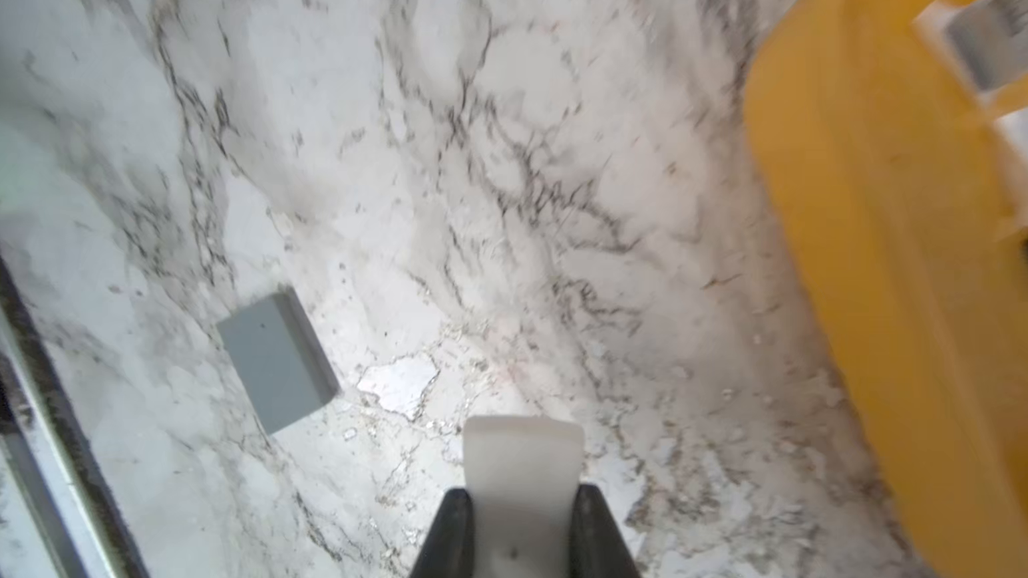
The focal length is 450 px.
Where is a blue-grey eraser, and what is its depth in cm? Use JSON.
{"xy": [269, 338], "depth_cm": 16.6}
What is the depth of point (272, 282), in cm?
17.6
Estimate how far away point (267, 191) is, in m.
0.18
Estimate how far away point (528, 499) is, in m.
0.09
